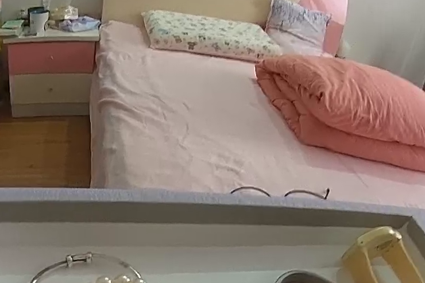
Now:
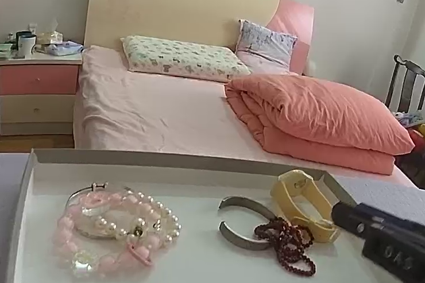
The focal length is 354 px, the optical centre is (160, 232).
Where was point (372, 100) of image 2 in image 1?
[415, 89]
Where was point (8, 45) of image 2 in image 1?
[19, 21]
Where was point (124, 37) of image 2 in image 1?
[145, 11]
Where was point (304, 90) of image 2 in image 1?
[345, 76]
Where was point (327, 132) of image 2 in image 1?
[370, 125]
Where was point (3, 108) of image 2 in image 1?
[15, 88]
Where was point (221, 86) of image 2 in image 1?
[251, 66]
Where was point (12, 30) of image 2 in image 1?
[24, 5]
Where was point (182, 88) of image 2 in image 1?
[208, 68]
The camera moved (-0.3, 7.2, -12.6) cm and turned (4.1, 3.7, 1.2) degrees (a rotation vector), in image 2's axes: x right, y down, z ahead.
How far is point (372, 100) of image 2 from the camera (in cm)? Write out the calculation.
In image 1: (415, 89)
Lens distortion: too large to triangulate
Depth ≈ 123.5 cm
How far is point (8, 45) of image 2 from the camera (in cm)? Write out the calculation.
In image 1: (19, 21)
Lens distortion: too large to triangulate
Depth ≈ 162.7 cm
